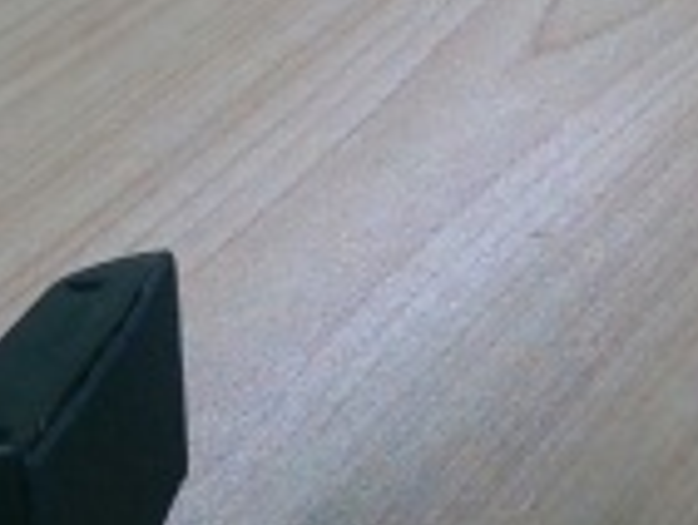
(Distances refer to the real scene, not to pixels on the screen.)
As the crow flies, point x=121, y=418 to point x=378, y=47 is 9.2 cm.
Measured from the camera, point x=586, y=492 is 12.0 cm away.
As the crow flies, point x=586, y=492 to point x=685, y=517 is 1.1 cm.
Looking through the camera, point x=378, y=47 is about 16.1 cm away.
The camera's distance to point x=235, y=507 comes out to 12.2 cm.
